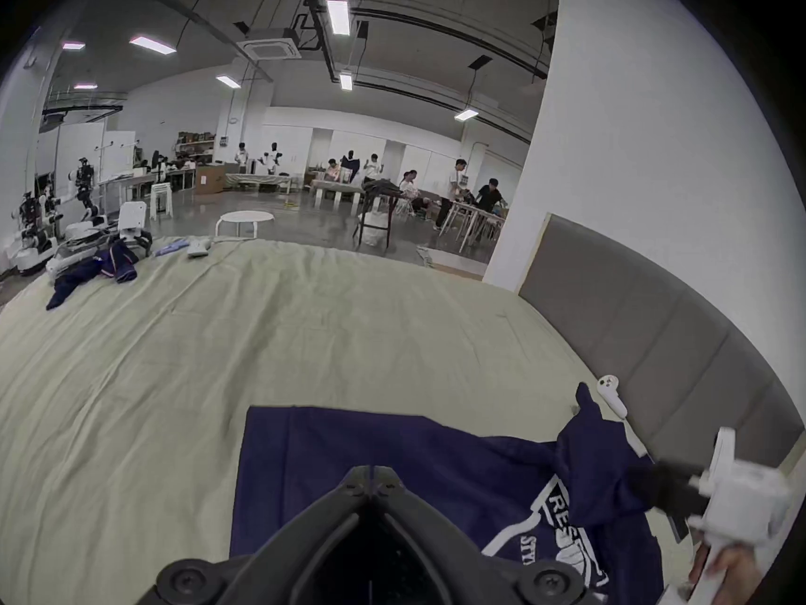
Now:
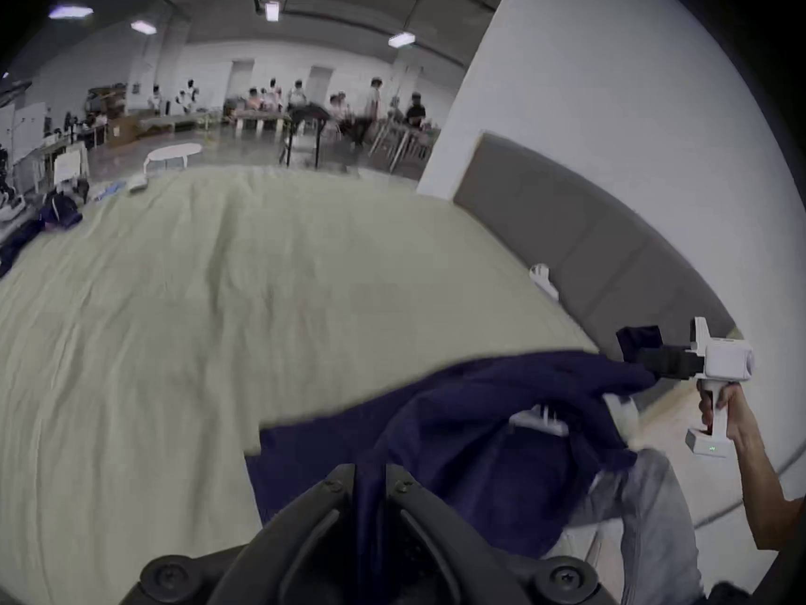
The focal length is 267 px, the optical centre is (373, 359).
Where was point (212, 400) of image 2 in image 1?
[198, 530]
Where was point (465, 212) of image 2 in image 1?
[531, 308]
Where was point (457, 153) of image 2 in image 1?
[525, 240]
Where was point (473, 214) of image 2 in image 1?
[540, 310]
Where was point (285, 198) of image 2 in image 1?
[338, 289]
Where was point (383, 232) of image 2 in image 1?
[438, 340]
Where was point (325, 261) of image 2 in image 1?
[361, 379]
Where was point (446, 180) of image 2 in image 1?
[512, 270]
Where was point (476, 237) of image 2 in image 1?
[541, 340]
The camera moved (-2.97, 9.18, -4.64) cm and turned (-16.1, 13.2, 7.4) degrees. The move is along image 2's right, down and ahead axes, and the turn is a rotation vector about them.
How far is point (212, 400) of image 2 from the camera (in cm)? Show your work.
Match in image 1: (198, 530)
Lens distortion: too large to triangulate
Depth: about 22.8 cm
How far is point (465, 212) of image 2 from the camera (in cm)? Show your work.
Match in image 1: (531, 308)
Lens distortion: too large to triangulate
Depth: about 100.4 cm
